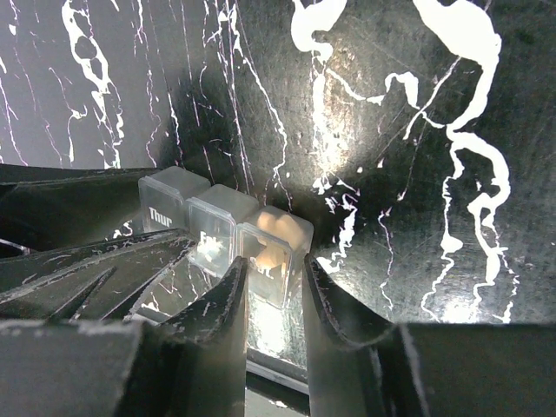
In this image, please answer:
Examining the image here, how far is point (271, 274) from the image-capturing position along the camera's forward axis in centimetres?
14.1

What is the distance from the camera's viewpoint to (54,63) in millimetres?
189

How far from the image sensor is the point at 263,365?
0.237 metres

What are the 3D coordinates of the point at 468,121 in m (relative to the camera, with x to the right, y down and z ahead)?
(0.058, -0.028, 0.105)

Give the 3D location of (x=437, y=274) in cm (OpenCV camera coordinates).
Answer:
(6.1, 2.4, 13.2)

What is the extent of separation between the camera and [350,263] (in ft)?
0.494

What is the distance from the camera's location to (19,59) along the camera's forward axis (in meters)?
0.203

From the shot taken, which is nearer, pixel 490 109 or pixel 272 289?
pixel 490 109

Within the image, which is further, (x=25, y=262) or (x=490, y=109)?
(x=25, y=262)

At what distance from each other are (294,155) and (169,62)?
0.071 m

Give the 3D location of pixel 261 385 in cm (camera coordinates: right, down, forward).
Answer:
(-1.4, 12.2, 23.9)

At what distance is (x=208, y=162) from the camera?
0.542ft

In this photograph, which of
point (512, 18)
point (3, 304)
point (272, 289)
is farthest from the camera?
point (272, 289)

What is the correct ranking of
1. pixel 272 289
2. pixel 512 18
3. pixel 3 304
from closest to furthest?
pixel 512 18 → pixel 3 304 → pixel 272 289

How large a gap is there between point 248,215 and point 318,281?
0.142ft

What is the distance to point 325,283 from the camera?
0.119m

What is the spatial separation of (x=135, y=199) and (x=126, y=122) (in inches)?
1.67

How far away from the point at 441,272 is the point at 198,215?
0.339 ft

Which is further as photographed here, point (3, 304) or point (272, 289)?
point (272, 289)

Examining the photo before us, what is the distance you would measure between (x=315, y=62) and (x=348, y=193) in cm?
5.0

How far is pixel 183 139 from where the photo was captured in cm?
16.7

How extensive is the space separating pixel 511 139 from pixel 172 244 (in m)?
0.131

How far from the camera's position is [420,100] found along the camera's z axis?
4.28 inches
